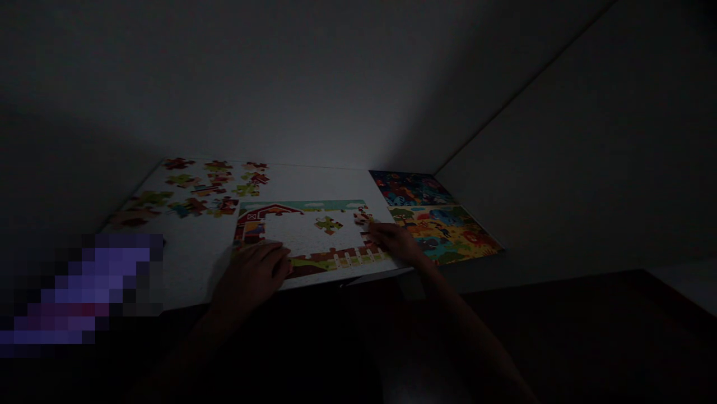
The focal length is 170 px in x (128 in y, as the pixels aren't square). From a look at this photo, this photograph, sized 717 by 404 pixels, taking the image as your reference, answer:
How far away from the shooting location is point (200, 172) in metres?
0.449

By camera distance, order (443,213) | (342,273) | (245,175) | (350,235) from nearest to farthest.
(342,273) < (350,235) < (245,175) < (443,213)

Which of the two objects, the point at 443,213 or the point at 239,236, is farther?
the point at 443,213

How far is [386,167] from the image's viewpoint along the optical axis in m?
0.673

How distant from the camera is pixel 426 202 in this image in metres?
0.608

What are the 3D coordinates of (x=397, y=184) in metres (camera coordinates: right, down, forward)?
(0.158, -0.093, 0.651)

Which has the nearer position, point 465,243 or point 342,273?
point 342,273

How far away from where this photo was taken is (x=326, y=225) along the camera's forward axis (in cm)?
41.8

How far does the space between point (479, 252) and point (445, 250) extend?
0.375ft

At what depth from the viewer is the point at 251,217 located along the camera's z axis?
381 millimetres

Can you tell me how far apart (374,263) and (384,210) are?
207 millimetres

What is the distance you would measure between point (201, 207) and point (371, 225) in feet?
1.238

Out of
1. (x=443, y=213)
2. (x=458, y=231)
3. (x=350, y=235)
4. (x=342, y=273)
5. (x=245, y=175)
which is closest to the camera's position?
(x=342, y=273)

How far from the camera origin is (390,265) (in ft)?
1.237

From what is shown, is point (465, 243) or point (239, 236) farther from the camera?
point (465, 243)

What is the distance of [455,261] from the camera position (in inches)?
17.29

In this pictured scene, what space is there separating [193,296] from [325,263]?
0.202 meters

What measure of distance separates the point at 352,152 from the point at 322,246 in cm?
45.1

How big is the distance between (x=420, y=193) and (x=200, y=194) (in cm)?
63.8

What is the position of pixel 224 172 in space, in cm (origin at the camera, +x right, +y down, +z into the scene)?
(-35.4, -10.8, 47.0)

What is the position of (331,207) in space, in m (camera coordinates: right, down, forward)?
(-0.065, 0.018, 0.466)

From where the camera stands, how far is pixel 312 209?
1.458 ft

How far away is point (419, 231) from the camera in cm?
48.5
